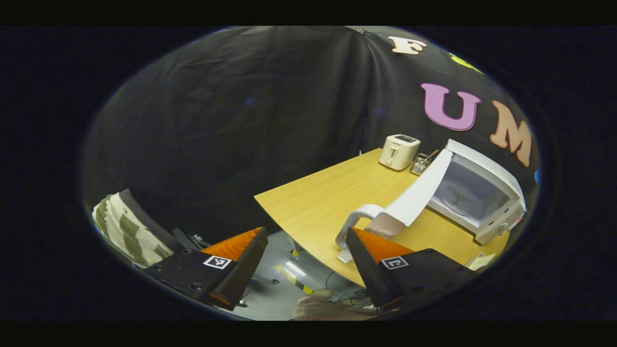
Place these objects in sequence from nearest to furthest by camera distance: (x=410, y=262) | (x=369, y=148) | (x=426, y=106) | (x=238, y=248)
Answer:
(x=410, y=262), (x=238, y=248), (x=426, y=106), (x=369, y=148)

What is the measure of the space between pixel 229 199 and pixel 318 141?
1.676 feet

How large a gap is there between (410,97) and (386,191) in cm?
56.2

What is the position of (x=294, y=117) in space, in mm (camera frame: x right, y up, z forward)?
(-56, 265, 569)

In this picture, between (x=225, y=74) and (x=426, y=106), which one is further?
(x=426, y=106)

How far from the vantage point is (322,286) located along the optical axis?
80.9 cm

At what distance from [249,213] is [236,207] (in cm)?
9.2

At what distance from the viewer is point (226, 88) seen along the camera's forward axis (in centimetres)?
36.3

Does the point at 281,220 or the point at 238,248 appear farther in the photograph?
the point at 281,220

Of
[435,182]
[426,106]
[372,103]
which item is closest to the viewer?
[435,182]

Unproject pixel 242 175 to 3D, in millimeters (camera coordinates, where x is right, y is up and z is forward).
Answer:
(-270, 2, 591)

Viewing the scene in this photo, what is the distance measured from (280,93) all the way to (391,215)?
54.9cm

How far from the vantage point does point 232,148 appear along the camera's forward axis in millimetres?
502

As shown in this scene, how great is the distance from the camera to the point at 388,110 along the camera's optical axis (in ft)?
2.21

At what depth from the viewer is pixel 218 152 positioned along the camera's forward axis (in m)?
0.48

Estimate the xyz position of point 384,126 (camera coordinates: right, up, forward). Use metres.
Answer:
(0.426, 0.311, 0.743)

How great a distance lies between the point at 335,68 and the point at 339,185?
0.57 meters

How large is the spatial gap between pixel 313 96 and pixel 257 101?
0.23m

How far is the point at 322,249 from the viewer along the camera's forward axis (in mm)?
300

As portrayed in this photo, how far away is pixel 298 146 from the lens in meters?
0.67

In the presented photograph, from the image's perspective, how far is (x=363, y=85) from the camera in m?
0.63

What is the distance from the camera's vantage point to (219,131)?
1.437 ft

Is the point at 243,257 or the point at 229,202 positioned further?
the point at 229,202
